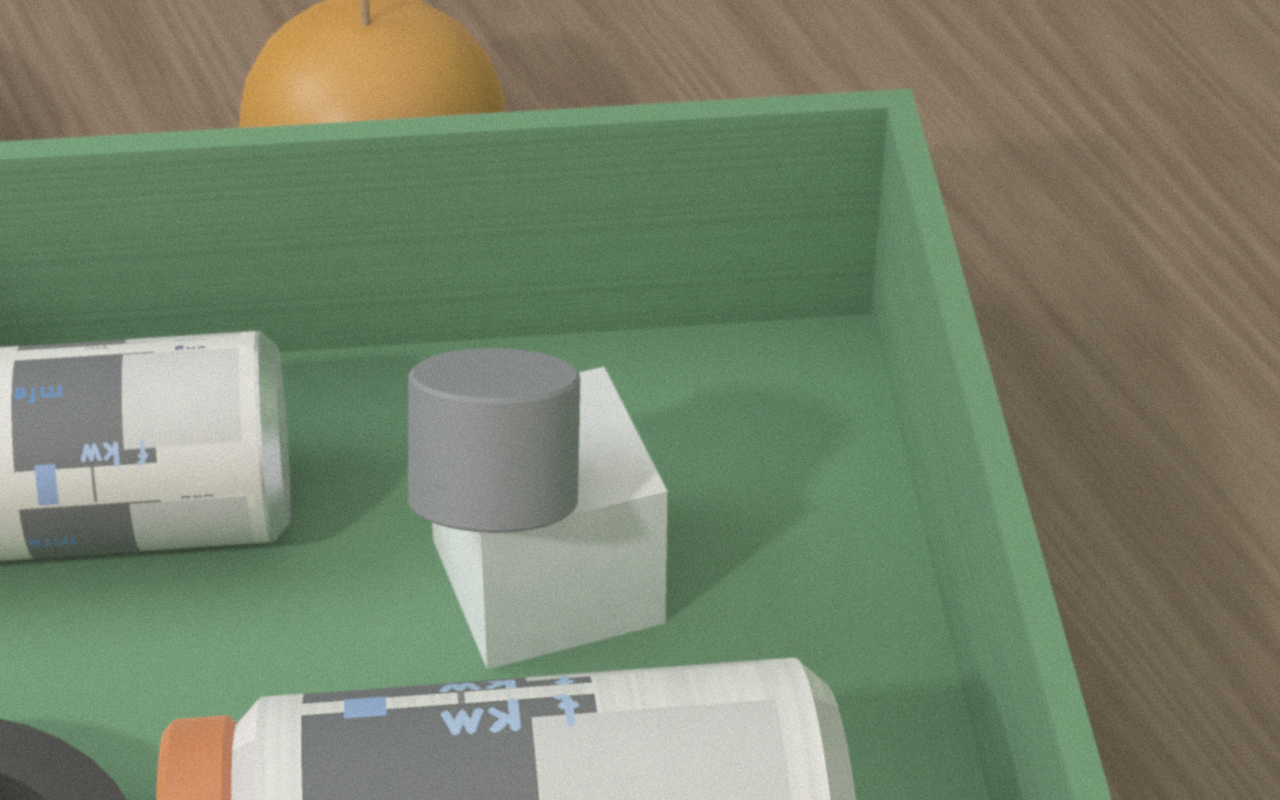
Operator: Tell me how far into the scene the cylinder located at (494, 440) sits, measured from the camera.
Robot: around 0.640 meters
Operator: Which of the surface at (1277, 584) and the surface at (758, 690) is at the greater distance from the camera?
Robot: the surface at (1277, 584)
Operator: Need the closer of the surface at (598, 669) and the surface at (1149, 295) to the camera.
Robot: the surface at (598, 669)
